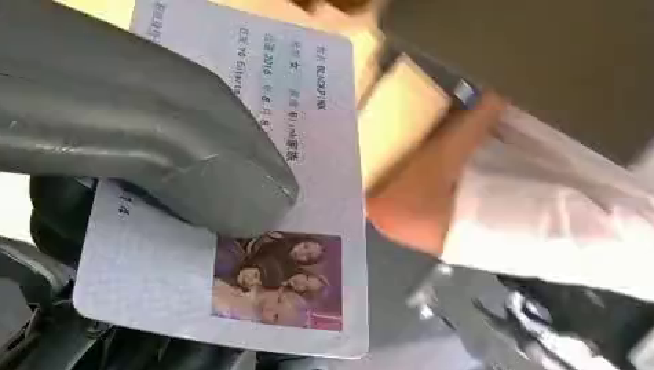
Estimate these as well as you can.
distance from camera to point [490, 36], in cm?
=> 42.8
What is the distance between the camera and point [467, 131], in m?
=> 0.721
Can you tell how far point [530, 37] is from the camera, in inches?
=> 16.0
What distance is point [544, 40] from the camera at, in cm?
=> 39.7
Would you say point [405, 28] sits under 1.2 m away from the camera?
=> Yes.
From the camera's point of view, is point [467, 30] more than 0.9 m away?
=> No.
